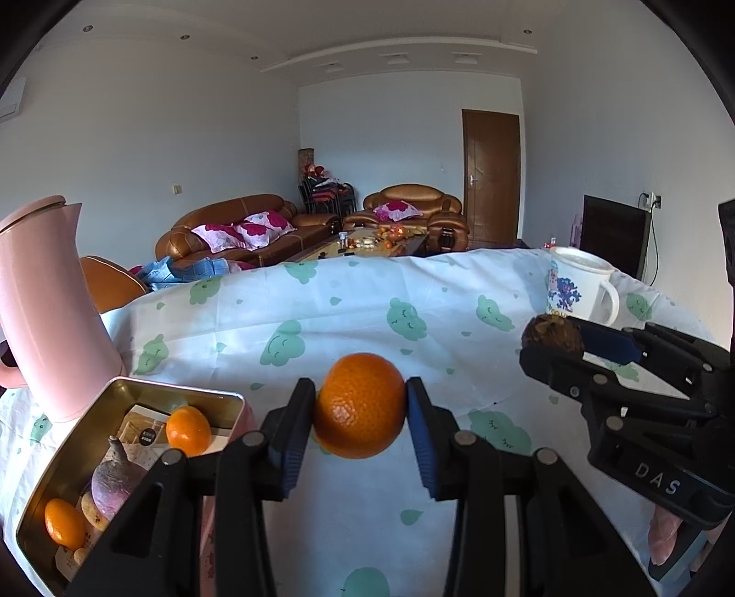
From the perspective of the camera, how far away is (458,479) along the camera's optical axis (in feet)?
0.211

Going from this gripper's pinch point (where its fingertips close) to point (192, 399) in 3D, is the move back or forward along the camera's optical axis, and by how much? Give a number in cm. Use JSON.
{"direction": "forward", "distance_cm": 4.8}

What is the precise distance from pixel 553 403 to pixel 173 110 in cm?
333.5

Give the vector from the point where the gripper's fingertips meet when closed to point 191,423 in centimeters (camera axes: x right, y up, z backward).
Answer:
(-11.9, -4.3, -3.2)

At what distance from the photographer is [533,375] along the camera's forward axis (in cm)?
12.0

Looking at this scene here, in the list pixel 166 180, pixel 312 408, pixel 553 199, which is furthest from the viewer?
pixel 553 199

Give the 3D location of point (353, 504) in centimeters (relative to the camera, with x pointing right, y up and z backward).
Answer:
(-0.4, -11.6, -14.3)

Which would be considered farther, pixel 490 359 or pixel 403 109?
pixel 403 109

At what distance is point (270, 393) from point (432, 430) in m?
0.192

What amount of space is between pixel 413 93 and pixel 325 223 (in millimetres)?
2516

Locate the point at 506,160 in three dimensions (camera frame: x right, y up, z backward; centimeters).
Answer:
(217.3, 227.7, -327.2)

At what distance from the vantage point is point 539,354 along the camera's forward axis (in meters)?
0.116

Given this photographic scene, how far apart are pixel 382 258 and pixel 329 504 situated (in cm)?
30.7

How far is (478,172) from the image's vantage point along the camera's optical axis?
349.8 cm

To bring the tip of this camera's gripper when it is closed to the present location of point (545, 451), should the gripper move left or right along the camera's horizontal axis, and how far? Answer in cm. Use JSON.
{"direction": "right", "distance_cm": 5.6}

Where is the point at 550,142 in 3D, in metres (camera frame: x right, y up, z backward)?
(2.265, 2.049, -2.289)

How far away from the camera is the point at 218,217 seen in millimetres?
2442

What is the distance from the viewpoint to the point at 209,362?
0.919ft

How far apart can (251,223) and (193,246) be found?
678 millimetres

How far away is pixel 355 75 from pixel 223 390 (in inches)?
191.05

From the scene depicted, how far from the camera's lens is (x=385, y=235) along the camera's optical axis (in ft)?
6.615

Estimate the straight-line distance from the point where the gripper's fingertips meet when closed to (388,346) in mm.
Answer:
163

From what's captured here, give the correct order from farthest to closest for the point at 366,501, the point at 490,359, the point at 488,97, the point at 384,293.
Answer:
the point at 488,97, the point at 384,293, the point at 490,359, the point at 366,501

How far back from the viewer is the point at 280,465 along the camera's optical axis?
0.070 metres

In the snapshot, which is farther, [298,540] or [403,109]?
[403,109]

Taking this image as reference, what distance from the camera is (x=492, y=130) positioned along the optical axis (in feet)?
10.268

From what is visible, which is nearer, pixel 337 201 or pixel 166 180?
pixel 166 180
